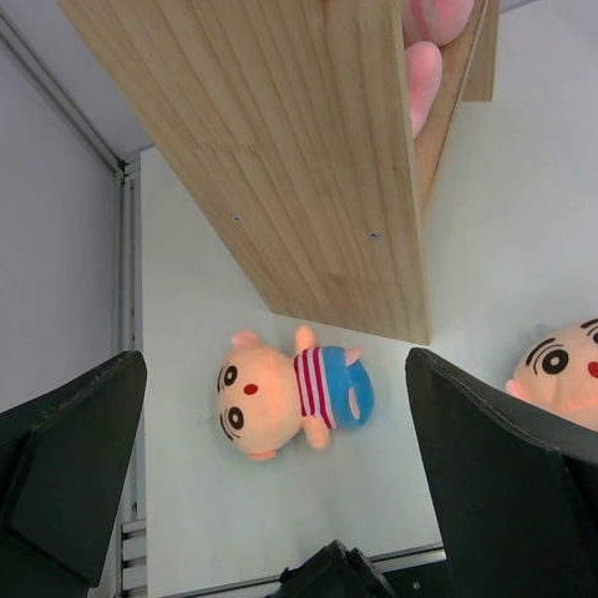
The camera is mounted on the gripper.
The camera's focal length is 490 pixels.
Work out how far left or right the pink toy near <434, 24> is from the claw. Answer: right 13.3 centimetres
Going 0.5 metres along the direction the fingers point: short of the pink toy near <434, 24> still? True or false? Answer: false
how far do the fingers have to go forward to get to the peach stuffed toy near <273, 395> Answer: ~15.8 centimetres
